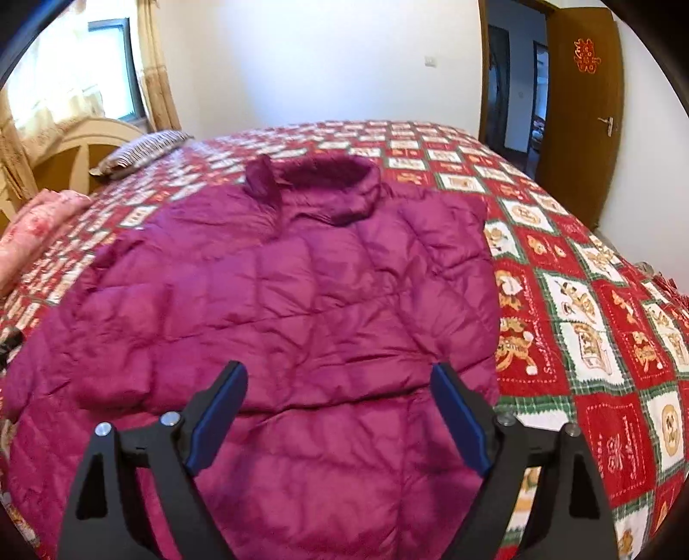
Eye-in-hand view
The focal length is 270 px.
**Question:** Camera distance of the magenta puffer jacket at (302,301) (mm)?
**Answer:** 187mm

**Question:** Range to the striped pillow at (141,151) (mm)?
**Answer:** 984mm

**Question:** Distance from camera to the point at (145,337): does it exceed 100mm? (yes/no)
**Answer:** Yes

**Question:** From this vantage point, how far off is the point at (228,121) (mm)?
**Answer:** 1825mm

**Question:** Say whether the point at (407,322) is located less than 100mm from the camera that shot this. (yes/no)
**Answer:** No

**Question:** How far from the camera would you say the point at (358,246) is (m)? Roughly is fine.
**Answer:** 0.22m

